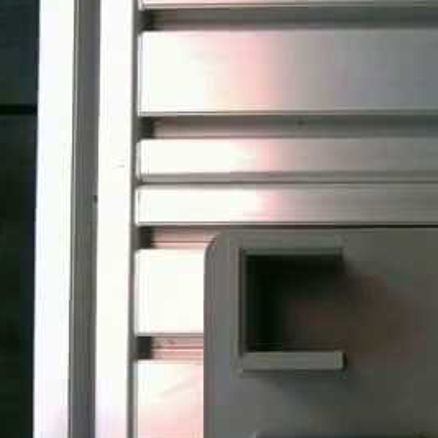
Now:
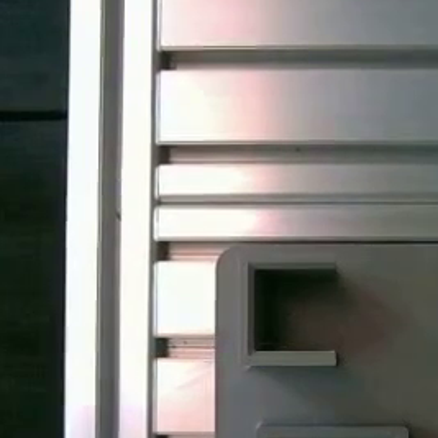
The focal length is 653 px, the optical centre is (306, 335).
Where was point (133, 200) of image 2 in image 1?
[111, 181]
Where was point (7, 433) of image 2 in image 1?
[4, 436]
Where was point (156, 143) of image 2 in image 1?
[138, 115]
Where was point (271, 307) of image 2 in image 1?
[267, 301]
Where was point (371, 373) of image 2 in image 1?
[383, 377]
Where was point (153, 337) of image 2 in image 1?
[134, 335]
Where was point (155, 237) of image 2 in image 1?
[136, 221]
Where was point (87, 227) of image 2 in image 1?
[59, 210]
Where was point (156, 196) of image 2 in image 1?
[138, 175]
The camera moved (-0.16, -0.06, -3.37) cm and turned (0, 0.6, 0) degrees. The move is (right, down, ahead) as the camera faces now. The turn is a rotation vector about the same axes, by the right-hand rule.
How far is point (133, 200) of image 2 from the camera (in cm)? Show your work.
In image 1: (111, 181)
Lens distortion: small
Corrected for the turn = (111, 181) rotated by (0, -0.6, 0) degrees = (104, 181)
Parallax in x = 104 − 133 = -29 px
Pixels from centre = 104 − 306 = -202 px
Depth = (focal length × move right − pixels from centre × move ahead) ÷ parallax = (653 × (-0.16) − (-202) × (-3.37)) ÷ (-29) = (-104.48 − 680.74) ÷ (-29) = -785.22 ÷ (-29) = 27.1 cm
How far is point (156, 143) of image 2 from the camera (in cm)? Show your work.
In image 1: (138, 115)
Lens distortion: small
Corrected for the turn = (138, 115) rotated by (0, -0.6, 0) degrees = (131, 114)
Parallax in y = 114 − 143 = -29 px
Pixels from centre = 114 − 335 = -221 px
Depth = (focal length × move down − pixels from centre × move ahead) ÷ parallax = (653 × (-0.06) − (-221) × (-3.37)) ÷ (-29) = (-39.18 − 744.77) ÷ (-29) = -783.95 ÷ (-29) = 27.0 cm
